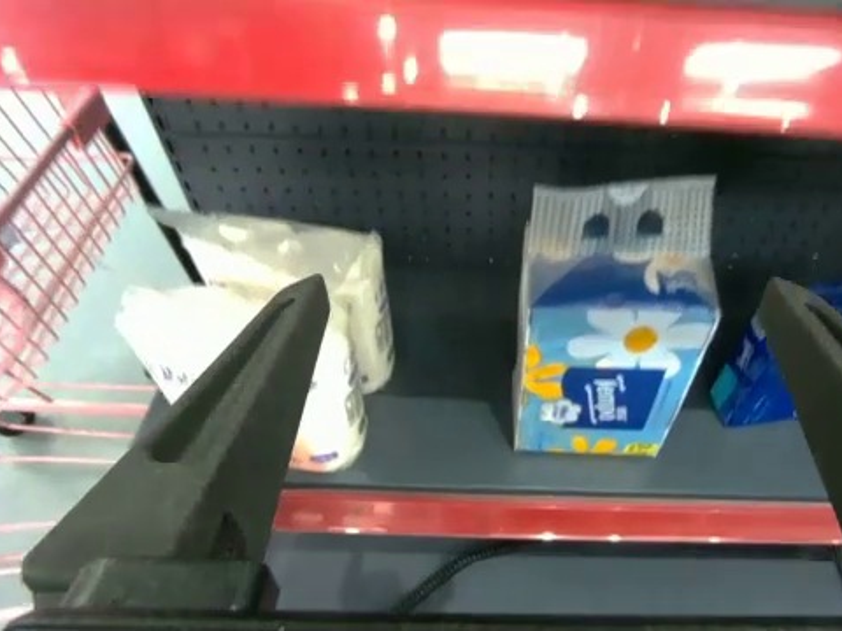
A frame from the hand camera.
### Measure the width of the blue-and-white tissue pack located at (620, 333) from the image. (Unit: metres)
0.140 metres

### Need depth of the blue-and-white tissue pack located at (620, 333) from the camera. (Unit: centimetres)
41.7 centimetres

